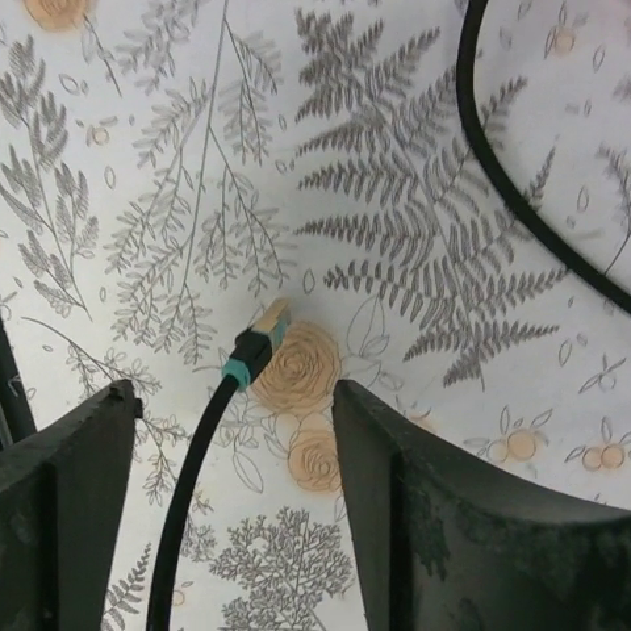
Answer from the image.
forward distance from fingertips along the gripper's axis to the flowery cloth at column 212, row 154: 113 mm
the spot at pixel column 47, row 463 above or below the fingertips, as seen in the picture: below
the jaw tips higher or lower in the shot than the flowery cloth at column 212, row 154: lower
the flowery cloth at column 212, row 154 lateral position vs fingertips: 8 mm left
